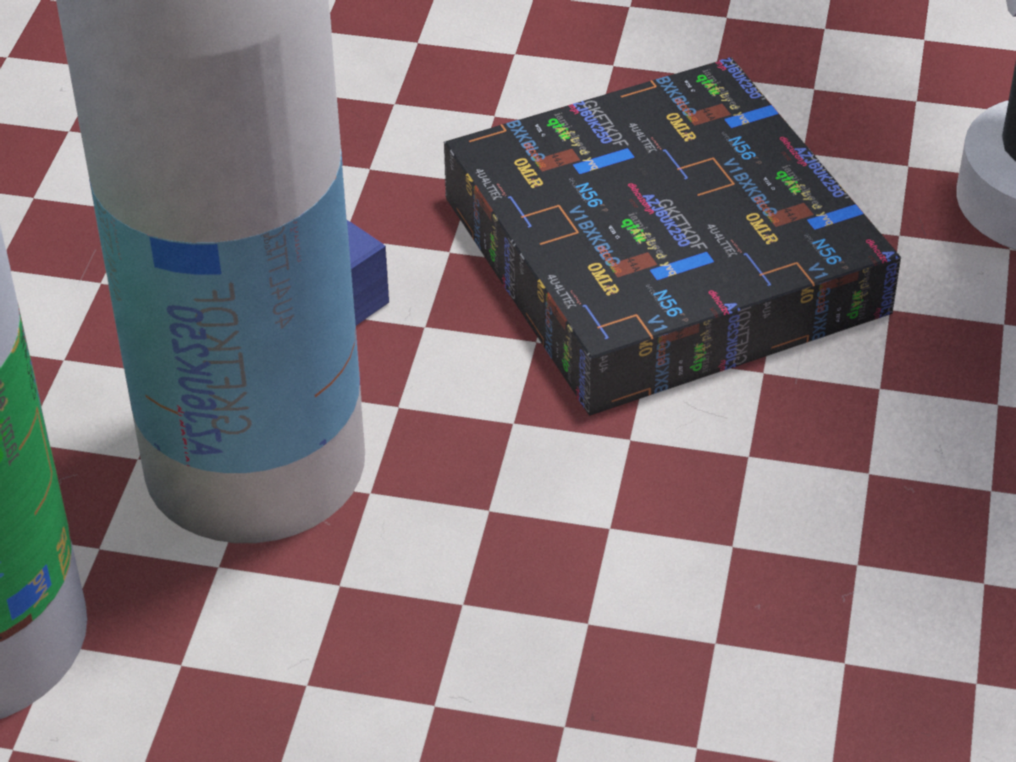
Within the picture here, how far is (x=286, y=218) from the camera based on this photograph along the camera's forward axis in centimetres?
77.6

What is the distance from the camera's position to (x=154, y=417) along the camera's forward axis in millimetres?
848

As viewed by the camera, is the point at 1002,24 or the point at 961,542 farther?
the point at 1002,24

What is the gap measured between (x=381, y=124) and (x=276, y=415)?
0.26m

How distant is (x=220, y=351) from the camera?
31.80 inches

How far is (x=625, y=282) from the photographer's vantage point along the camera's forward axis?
0.93 meters

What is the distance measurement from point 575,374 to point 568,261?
4.9cm

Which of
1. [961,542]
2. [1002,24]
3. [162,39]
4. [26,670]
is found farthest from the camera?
[1002,24]

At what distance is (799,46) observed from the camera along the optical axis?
1.10m

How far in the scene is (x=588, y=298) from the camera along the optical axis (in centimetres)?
92.6

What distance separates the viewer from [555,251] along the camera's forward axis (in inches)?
37.23

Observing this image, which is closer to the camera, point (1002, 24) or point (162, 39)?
point (162, 39)

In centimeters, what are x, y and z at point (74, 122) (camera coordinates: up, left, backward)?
(12.0, 20.0, -106.2)

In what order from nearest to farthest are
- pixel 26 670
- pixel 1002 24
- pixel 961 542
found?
pixel 26 670, pixel 961 542, pixel 1002 24

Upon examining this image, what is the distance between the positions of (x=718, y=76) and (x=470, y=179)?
5.11 inches

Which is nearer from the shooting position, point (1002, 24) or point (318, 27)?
point (318, 27)

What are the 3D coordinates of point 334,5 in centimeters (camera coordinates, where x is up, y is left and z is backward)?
(18.4, 8.5, -112.3)

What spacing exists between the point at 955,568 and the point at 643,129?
0.25 metres

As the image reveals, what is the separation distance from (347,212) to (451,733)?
286 mm

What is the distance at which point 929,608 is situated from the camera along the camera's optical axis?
85.6 cm

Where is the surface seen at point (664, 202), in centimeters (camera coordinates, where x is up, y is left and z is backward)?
(7.5, -6.6, -96.6)

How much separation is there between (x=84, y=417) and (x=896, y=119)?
0.40m

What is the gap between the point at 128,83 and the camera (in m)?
0.73
